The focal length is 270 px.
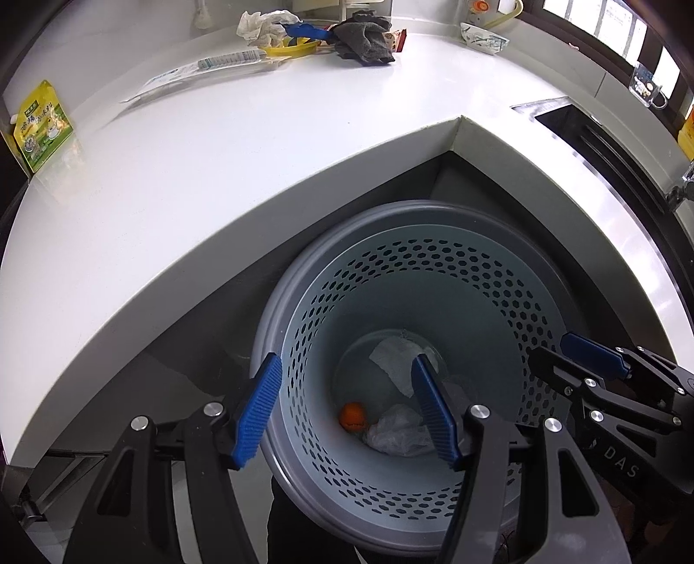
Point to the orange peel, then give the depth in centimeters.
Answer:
(352, 415), 34.1 centimeters

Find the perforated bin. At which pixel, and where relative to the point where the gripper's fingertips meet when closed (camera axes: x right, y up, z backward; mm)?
(498, 277), offset (150, 48, -102)

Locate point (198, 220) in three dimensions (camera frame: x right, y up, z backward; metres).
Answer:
(-0.069, 0.033, -0.106)

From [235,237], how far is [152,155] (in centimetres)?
11.5

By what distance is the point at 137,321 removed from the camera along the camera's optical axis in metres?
0.099

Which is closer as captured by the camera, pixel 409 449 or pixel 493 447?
pixel 493 447

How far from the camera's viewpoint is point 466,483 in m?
0.050

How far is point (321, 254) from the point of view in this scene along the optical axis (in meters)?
0.176

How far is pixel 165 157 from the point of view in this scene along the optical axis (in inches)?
5.17

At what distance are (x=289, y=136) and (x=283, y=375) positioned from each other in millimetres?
153

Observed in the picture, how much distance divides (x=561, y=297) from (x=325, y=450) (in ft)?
0.811

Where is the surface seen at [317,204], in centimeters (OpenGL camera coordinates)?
(-1.6, 4.7, -14.0)

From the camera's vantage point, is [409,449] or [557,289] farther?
[409,449]

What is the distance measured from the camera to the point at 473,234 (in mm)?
209

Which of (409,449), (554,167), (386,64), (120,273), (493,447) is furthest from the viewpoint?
(409,449)

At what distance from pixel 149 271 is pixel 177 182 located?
5.9cm

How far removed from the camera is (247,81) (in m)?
0.186

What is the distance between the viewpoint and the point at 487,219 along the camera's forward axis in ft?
0.635

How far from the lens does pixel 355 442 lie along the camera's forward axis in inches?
12.22
